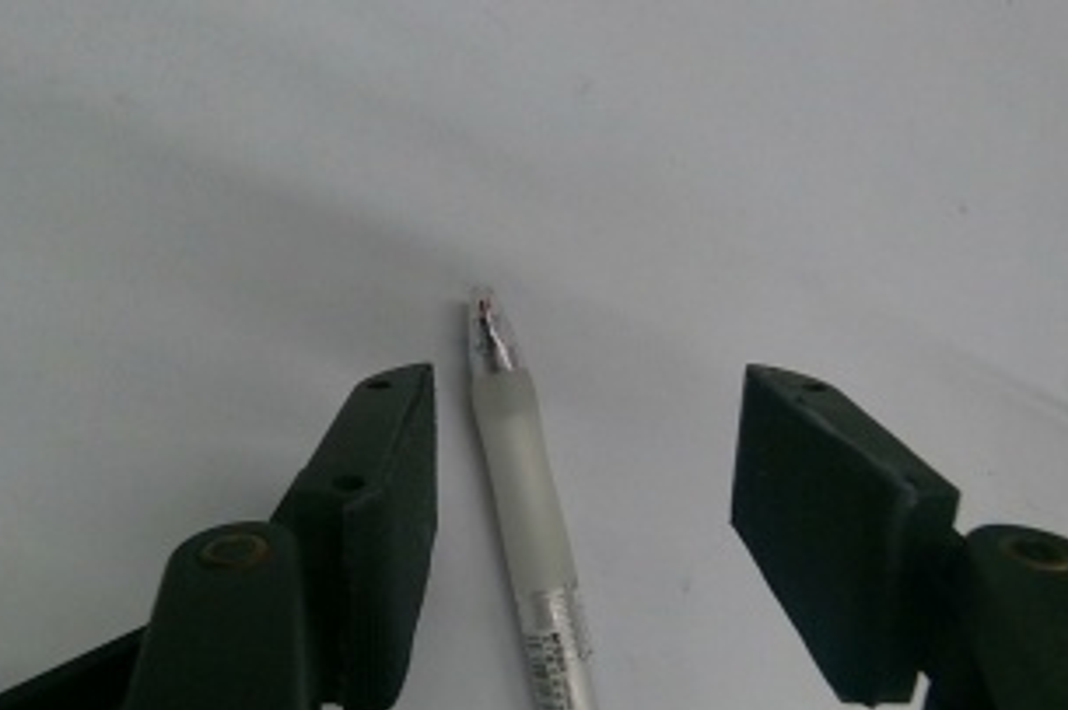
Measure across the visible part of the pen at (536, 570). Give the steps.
Physical size: about 1.1 cm
Endpoints: (510, 577), (571, 562)
Size in pixels = sqrt((571 - 510)^2 + (577 - 562)^2) = 63 px
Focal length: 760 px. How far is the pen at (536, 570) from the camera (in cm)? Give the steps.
Distance = focal length * physical size / size in pixels = 760 * 1.1 / 63 = 13.3 cm
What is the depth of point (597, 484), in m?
0.151
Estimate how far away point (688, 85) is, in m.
0.172
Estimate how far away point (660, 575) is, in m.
0.156
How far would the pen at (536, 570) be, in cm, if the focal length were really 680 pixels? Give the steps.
Distance = focal length * physical size / size in pixels = 680 * 1.1 / 63 = 11.9 cm
